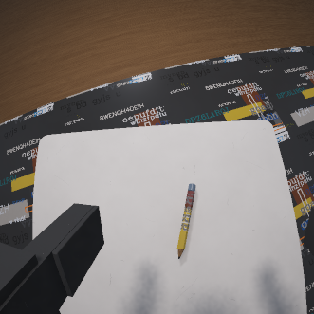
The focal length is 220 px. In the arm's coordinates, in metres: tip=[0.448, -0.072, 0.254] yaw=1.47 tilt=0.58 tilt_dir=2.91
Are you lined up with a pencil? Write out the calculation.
Pencil: at (186, 219)
Going straight down, the gripper lands at: (182, 233)
Error right in the picture ≈ 0.004 m
Error up in the picture ≈ 0.019 m
Picture right, in the arm's axes = (cos(yaw), sin(yaw)) = (cos(1.47), sin(1.47)) = (0.101, 0.995)
Picture up, in the arm's axes = (-sin(yaw), cos(yaw)) = (-0.995, 0.101)
Move = error right · picture right + error up · picture up = 0.004 · (0.101, 0.995) + 0.019 · (-0.995, 0.101) = (-0.019, 0.006) m
New position = tip + move = (0.448, -0.072) + (-0.019, 0.006) = (0.429, -0.066) m
Length of the move = √((-0.019)² + 0.006²) = 0.01992 m
Lined up (within 0.02 m)? 0.01992 < 0.02, so yes
